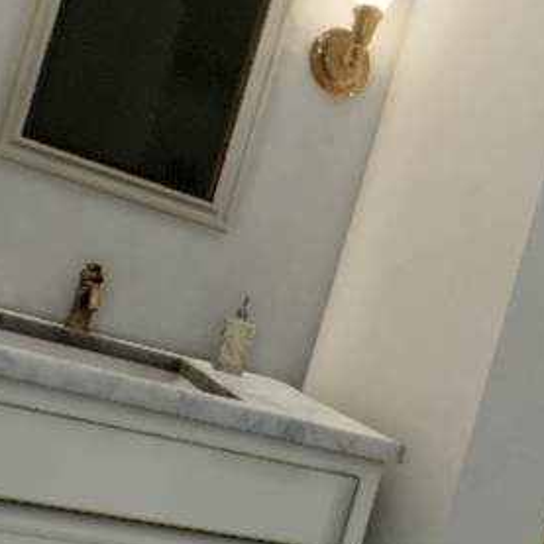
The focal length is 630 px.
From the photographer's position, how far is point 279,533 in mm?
900

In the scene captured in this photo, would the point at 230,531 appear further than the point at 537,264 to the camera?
No

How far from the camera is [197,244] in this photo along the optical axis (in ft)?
4.43

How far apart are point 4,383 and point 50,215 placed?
1.82 ft

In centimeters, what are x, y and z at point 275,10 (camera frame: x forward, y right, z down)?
(138, 0, -56)

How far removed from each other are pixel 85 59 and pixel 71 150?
18 cm

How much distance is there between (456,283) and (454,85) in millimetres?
429

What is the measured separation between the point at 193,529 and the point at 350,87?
1.03 metres

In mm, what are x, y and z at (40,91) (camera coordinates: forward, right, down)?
(1221, -455, -349)

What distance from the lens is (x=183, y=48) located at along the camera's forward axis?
1.33m

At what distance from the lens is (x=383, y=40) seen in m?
1.50

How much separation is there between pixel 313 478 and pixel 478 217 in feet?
1.68

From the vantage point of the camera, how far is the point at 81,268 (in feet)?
4.14

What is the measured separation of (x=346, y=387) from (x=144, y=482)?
0.57 meters

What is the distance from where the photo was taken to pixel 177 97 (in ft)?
4.34

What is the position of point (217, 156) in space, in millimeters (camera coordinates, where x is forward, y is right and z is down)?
(1359, -122, -245)

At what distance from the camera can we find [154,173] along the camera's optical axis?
51.6 inches

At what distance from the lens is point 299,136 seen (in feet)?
4.70

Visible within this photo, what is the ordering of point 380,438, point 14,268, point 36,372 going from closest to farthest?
1. point 36,372
2. point 380,438
3. point 14,268

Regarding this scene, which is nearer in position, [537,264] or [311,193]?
[537,264]

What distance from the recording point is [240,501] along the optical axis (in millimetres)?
875

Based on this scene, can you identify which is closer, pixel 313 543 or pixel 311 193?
pixel 313 543

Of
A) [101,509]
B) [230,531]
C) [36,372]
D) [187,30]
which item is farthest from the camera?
[187,30]
